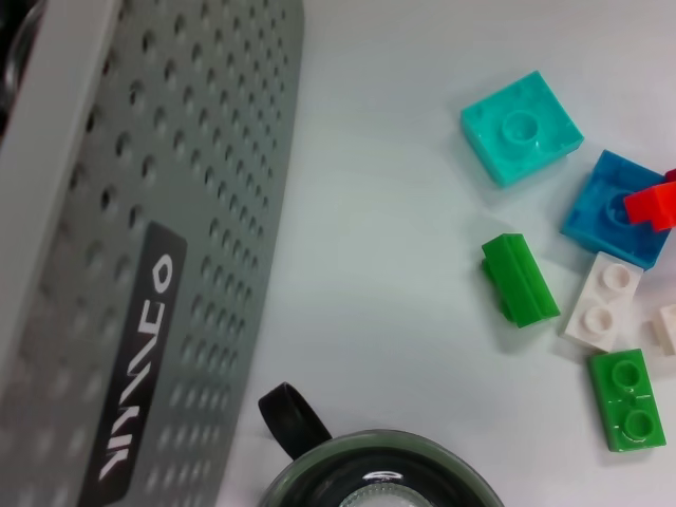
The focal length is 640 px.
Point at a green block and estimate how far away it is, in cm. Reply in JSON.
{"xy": [620, 379], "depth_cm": 20.9}
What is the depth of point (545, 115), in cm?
23.4
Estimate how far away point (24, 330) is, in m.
0.091
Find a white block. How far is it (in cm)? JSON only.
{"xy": [604, 301], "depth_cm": 21.6}
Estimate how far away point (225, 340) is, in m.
0.186
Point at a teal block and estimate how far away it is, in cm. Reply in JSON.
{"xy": [520, 129], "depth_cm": 23.5}
